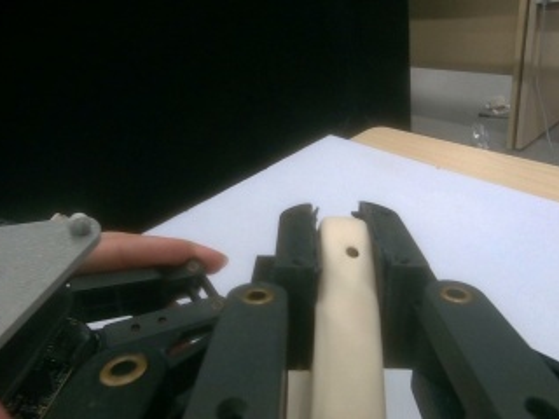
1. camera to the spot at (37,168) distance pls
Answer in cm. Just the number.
74.8
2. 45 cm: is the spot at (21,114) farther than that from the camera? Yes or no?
yes
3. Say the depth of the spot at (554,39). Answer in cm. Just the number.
130.5
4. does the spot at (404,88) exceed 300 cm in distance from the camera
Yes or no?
no
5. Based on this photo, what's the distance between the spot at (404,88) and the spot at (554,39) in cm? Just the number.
57.1
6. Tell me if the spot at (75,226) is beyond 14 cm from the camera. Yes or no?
no
